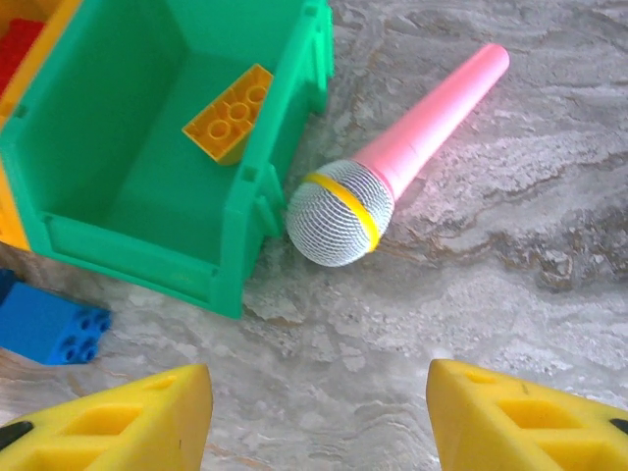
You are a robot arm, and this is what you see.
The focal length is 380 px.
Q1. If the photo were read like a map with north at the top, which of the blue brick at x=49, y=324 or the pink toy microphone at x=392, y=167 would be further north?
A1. the pink toy microphone

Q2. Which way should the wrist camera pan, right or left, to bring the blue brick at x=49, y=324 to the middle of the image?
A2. left

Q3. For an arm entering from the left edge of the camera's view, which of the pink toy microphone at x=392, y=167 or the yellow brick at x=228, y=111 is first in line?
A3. the yellow brick

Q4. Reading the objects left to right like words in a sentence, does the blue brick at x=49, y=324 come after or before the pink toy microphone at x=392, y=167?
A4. before

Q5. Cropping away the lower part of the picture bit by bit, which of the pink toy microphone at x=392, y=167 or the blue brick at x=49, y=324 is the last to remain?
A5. the pink toy microphone

